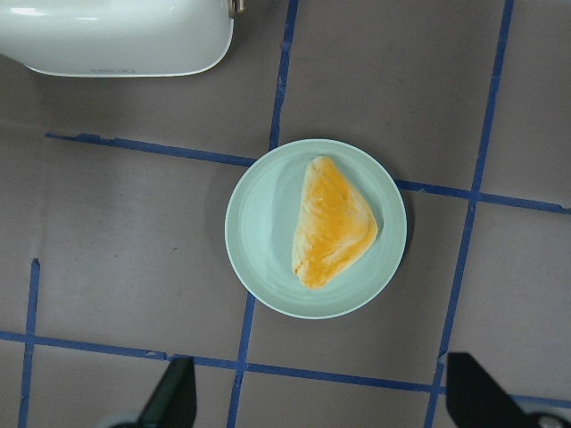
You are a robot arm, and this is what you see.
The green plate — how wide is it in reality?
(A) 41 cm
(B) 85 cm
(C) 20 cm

(C) 20 cm

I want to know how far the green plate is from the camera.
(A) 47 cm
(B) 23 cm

(A) 47 cm

